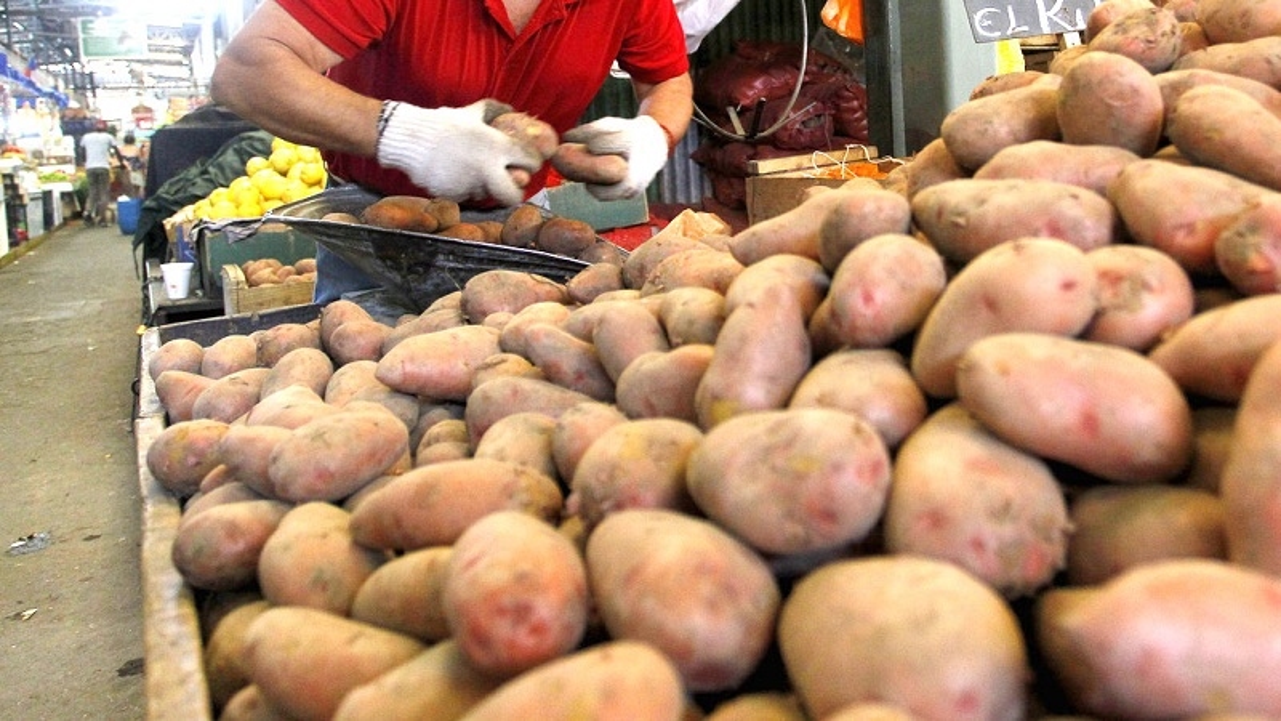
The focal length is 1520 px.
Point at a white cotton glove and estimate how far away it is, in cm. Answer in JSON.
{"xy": [455, 151], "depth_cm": 134.0}
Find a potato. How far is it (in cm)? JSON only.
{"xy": [1080, 404], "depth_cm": 84.8}
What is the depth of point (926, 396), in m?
0.904
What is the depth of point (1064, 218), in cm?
91.9
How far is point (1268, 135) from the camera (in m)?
0.936
